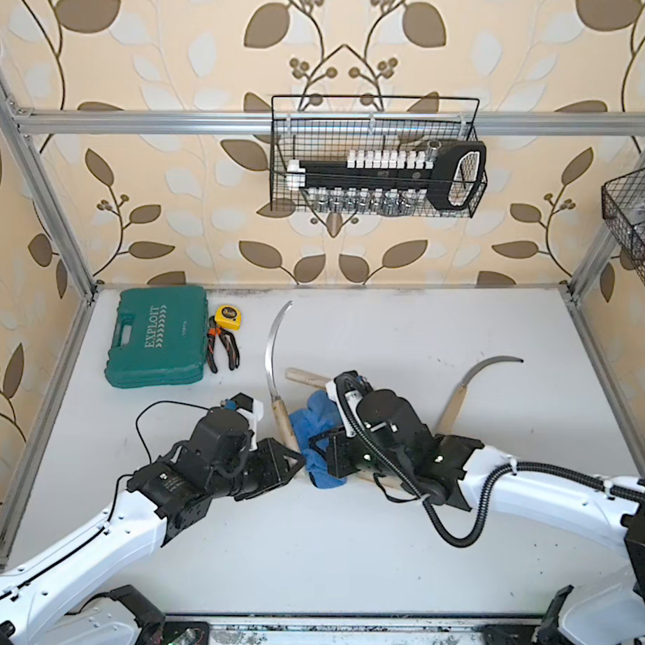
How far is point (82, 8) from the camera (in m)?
0.813
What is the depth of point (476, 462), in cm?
59.5
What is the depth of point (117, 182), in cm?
105.3
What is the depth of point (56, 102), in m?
0.929
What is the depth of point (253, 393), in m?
0.780
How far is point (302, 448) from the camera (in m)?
0.812
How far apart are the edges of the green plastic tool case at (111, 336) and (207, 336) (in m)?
0.212
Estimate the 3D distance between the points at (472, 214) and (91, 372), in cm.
81.6
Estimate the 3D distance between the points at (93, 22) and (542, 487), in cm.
93.2
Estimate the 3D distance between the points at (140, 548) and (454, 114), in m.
0.862
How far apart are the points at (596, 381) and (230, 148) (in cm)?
88.1
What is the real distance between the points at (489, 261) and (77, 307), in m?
0.995
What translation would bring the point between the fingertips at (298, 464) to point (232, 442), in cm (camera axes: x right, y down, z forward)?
-8.1, -6.9, -17.3
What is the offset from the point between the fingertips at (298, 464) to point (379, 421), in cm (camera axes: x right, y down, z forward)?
10.0, -9.5, -17.2
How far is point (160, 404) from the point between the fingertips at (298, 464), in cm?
23.2
